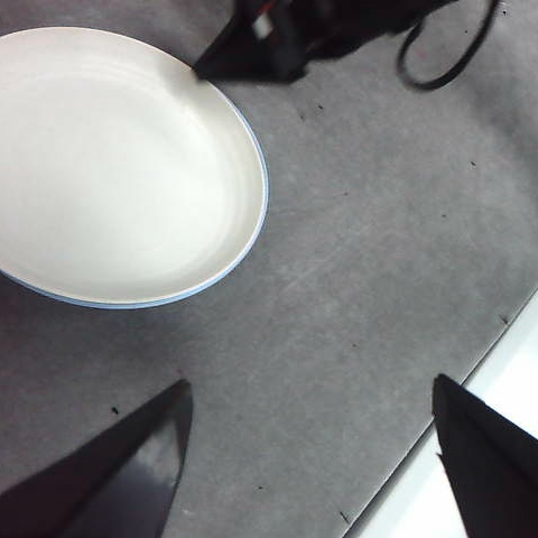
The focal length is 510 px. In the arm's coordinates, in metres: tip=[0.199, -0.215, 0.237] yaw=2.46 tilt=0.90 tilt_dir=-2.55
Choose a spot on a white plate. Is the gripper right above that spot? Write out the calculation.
White plate: pixel (92, 157)
Spot straight below the gripper: (192, 482)
Offset right in the picture ≈ -0.088 m
Offset up in the picture ≈ 0.185 m
Picture right, in the arm's axes = (cos(yaw), sin(yaw)) = (cos(2.46), sin(2.46)) = (-0.777, 0.630)
Picture up, in the arm's axes = (-sin(yaw), cos(yaw)) = (-0.630, -0.777)
Move = offset right × picture right + offset up × picture up = -0.088 × (-0.777, 0.630) + 0.185 × (-0.630, -0.777) = (-0.048, -0.199) m
Target = tip + move = (0.199, -0.215) + (-0.048, -0.199) = (0.151, -0.414) m
Length of the move = √((-0.048)² + (-0.199)²) = 0.205 m
Lined up (within 0.02 m)? 0.205 ≥ 0.02, so no
